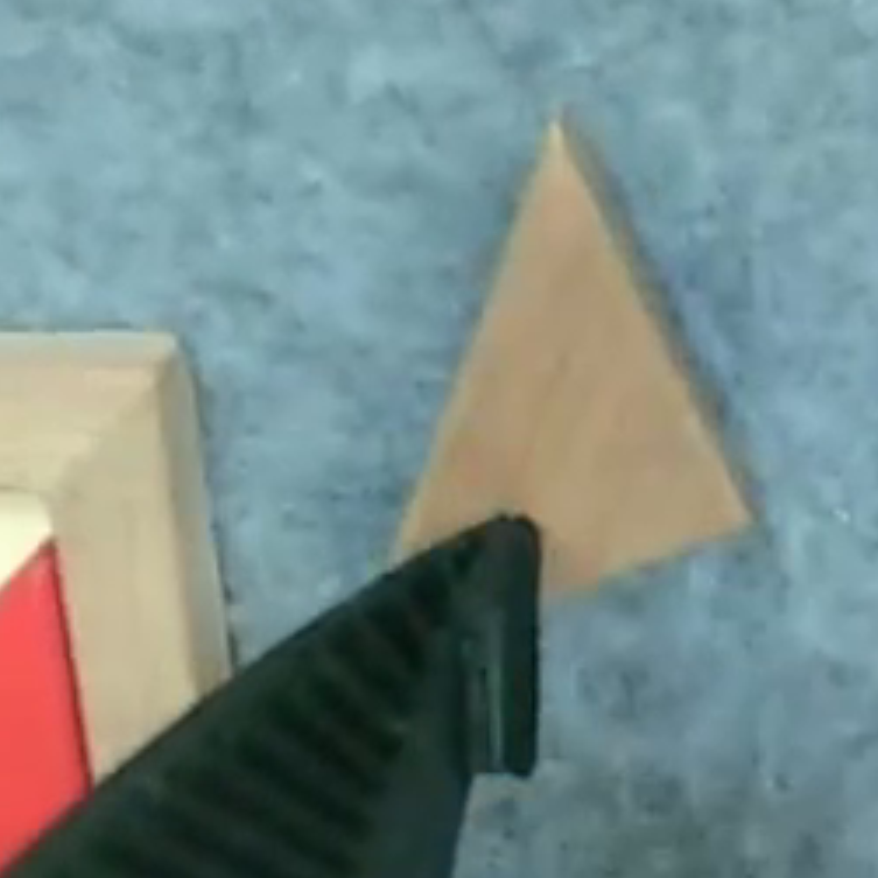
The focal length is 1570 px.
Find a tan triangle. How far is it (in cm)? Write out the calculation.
Location: (575, 397)
Endpoints: (472, 336), (719, 425)
Apparent size = √((719 - 472)² + (425 - 336)²) = 263 px
Real size ≈ 2.1 cm
Depth = focal length · real size / apparent size = 1570 · 2.1 / 263 = 12.5 cm
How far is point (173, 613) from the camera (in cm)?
12.2
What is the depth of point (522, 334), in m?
0.12
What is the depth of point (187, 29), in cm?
11.6
